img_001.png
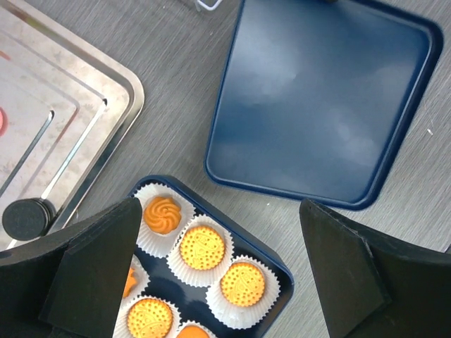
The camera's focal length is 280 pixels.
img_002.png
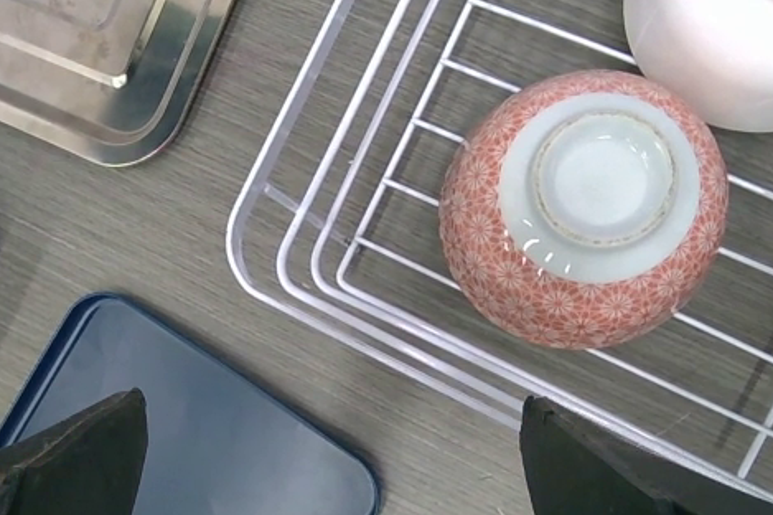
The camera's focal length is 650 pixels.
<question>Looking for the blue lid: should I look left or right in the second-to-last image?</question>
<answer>Right</answer>
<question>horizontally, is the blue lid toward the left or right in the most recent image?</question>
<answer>Left</answer>
